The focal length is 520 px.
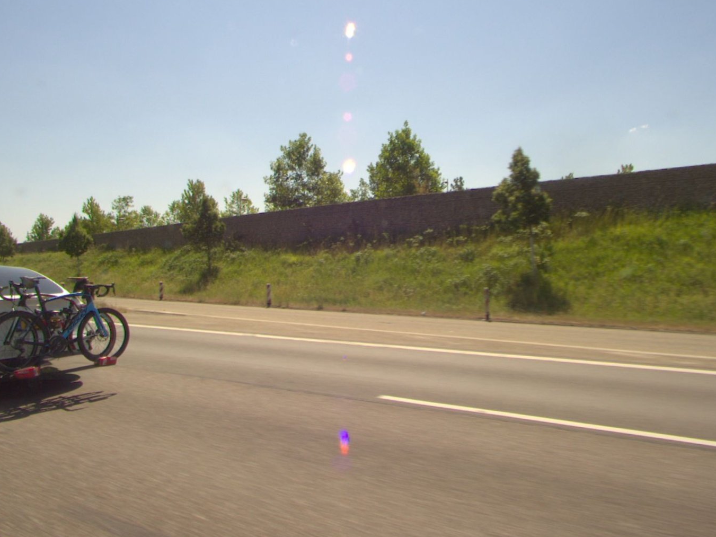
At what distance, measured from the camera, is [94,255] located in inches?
2064

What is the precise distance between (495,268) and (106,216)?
175 feet

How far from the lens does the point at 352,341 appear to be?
11.6 metres

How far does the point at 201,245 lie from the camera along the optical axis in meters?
41.3

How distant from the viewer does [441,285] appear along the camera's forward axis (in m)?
24.1

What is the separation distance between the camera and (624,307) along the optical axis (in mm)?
18503

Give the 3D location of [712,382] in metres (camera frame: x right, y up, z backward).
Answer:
(4.89, -1.52, -7.35)

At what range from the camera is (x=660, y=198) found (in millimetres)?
22711

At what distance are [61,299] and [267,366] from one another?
11.6ft

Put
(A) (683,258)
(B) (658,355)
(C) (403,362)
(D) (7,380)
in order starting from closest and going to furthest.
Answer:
(D) (7,380)
(C) (403,362)
(B) (658,355)
(A) (683,258)

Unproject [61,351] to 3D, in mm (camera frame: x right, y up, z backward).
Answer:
(-3261, -875, -5624)

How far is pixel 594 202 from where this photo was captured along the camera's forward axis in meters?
24.2

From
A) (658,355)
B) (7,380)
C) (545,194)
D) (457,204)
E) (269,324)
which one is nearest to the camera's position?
(7,380)

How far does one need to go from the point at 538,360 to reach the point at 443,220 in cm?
1993

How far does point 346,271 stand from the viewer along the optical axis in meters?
28.3

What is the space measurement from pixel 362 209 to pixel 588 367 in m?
24.0

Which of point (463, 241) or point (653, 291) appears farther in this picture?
point (463, 241)

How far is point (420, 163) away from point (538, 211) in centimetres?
1880

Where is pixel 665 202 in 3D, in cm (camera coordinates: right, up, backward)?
(1308, 270, -2261)

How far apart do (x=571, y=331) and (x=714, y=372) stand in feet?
20.4

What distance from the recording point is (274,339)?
39.2 ft

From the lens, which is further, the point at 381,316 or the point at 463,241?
the point at 463,241
